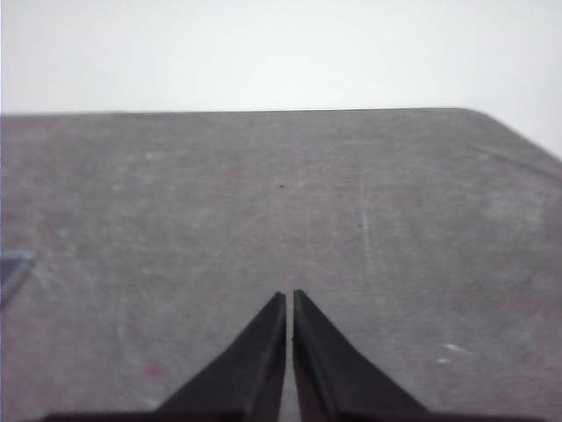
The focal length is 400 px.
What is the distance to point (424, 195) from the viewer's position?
43.5cm

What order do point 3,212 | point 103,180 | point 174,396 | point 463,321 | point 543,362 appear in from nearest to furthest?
1. point 174,396
2. point 543,362
3. point 463,321
4. point 3,212
5. point 103,180

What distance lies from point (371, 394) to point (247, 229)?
304 mm

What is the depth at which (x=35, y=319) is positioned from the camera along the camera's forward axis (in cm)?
27.1

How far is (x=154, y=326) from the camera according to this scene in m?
0.269

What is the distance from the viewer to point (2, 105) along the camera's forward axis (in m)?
0.657

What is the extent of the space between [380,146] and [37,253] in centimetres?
42.1

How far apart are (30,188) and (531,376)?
476 mm

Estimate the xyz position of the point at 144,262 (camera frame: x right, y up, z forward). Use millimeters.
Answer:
(-118, -43, 325)

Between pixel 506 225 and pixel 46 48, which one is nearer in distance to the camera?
pixel 506 225

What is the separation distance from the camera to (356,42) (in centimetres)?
66.4

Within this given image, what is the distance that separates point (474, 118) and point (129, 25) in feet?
1.906

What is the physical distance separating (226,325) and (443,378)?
14.1 cm

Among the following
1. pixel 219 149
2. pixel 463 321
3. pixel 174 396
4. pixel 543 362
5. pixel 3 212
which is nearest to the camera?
pixel 174 396

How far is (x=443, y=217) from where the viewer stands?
1.306ft

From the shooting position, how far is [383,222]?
1.269 ft

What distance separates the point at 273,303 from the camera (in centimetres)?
11.5

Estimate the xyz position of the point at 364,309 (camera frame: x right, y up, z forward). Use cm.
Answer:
(5.5, -7.2, 28.8)

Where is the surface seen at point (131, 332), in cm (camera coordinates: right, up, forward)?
(-10.4, -8.1, 26.4)

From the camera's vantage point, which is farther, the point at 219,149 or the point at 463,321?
the point at 219,149

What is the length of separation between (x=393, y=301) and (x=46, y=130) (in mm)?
529

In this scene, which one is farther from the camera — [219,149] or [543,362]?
[219,149]

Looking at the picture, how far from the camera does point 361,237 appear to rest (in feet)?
1.193
